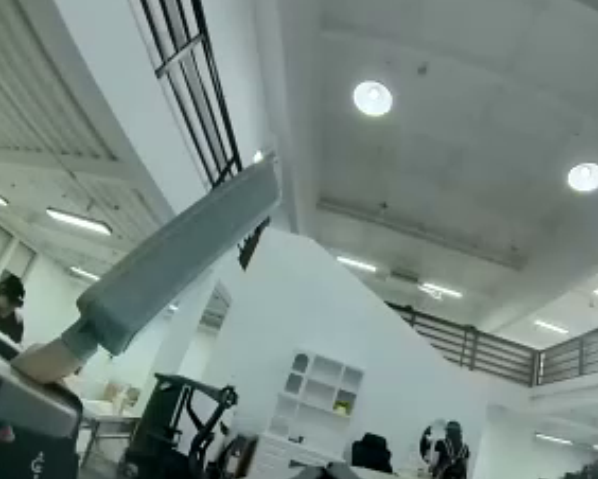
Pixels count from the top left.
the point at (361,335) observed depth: 13 ft
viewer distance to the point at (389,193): 22 ft
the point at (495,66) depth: 13 ft
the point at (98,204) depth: 13 ft
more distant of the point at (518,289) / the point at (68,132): the point at (518,289)
